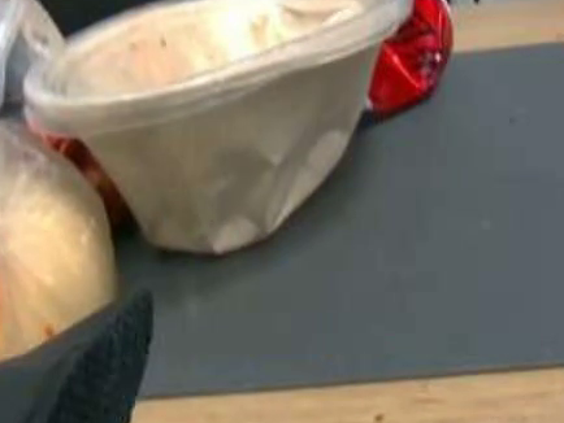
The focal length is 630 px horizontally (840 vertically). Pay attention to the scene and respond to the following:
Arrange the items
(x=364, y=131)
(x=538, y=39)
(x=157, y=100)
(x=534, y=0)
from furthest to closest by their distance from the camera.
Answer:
1. (x=534, y=0)
2. (x=538, y=39)
3. (x=364, y=131)
4. (x=157, y=100)

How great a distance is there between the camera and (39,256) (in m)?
0.200

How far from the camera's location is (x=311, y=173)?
27.9cm

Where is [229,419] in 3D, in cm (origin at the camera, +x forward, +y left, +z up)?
(17.9, 1.5, -4.5)

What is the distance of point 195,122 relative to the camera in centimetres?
21.0

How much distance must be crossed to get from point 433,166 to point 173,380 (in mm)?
171

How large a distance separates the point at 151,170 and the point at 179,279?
3.7 cm

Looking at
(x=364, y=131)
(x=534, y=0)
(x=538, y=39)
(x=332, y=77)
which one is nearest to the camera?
(x=332, y=77)

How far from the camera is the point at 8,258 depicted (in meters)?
0.193

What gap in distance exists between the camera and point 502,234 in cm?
24.1

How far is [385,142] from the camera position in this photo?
1.162 ft

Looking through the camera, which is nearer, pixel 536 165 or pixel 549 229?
pixel 549 229

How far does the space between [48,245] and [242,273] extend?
0.237ft

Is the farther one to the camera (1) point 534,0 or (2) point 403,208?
(1) point 534,0

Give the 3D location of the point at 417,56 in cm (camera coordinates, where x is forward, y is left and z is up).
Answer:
(41.7, -9.0, 7.6)

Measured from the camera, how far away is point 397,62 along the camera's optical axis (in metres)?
0.409

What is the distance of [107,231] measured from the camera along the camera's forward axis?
23.0 cm

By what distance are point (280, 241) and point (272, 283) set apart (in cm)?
3.1

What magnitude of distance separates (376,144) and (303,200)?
8.3 cm

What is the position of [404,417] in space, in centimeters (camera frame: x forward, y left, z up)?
(16.6, -3.3, -4.2)

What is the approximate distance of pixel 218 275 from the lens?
0.251m

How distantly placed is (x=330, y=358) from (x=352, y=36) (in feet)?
0.297

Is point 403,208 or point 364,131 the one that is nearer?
point 403,208
